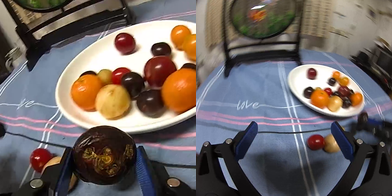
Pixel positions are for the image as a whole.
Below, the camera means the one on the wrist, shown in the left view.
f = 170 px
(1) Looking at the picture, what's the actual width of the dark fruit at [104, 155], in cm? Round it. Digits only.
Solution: 4
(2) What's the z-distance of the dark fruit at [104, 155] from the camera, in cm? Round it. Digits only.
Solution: 11
